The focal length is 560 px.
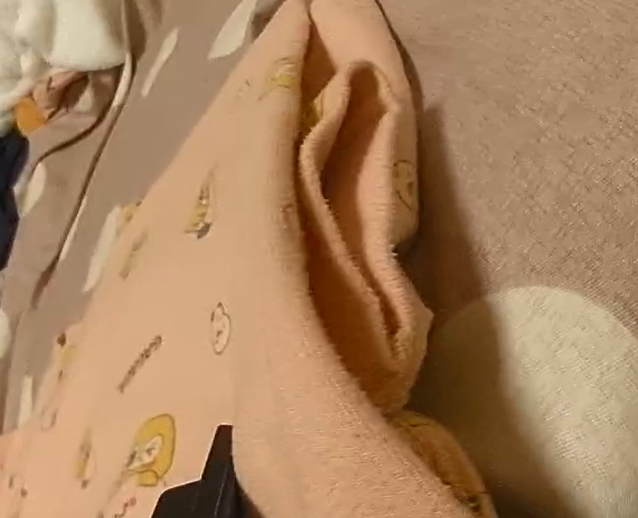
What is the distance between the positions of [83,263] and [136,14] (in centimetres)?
28.2

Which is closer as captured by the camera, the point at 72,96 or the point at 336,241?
the point at 336,241

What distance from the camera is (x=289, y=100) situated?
13.2cm

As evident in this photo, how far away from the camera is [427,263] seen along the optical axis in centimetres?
10.3

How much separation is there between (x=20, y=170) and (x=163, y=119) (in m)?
0.450

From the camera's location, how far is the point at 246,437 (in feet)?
0.297

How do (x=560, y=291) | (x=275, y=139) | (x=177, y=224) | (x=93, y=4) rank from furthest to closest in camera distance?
(x=93, y=4), (x=177, y=224), (x=275, y=139), (x=560, y=291)

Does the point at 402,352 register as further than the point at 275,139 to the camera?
No

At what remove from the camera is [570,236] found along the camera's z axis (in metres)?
0.078

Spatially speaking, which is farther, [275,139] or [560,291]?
[275,139]

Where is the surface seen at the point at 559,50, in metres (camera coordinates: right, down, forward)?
(0.045, -0.040, 0.093)

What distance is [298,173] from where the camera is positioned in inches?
4.47

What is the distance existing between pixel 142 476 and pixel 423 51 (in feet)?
0.452

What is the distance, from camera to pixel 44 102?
0.591 m

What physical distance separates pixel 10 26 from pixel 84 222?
0.307 metres

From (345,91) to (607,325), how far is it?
0.080m

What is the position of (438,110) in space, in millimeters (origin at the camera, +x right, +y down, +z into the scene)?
(26, -32, 116)

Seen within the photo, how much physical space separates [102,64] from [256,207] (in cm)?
51.9

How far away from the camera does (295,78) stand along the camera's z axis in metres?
0.141

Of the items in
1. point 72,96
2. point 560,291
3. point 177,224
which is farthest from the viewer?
point 72,96

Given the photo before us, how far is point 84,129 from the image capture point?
57.7cm

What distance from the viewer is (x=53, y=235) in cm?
52.7

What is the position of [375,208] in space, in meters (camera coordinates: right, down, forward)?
(0.011, -0.009, 0.104)
